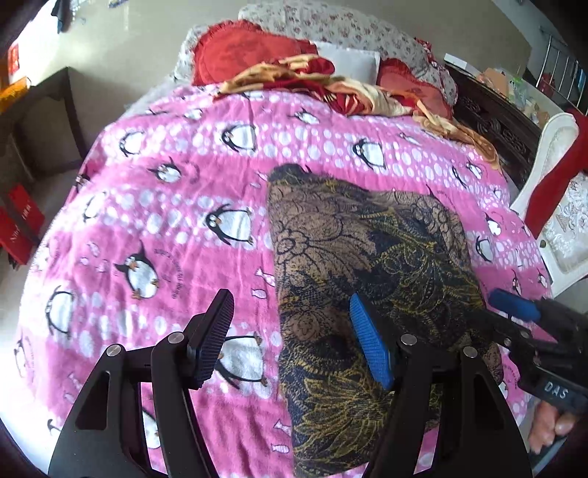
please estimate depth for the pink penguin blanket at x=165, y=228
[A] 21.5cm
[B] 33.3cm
[A] 21.5cm
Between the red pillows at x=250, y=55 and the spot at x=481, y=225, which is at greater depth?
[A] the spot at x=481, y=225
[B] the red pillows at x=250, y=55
[B] the red pillows at x=250, y=55
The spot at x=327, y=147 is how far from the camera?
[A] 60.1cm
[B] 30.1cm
[B] 30.1cm
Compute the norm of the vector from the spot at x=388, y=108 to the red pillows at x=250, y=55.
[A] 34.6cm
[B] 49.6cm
[B] 49.6cm
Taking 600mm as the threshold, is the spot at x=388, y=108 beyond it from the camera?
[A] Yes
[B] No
[B] No
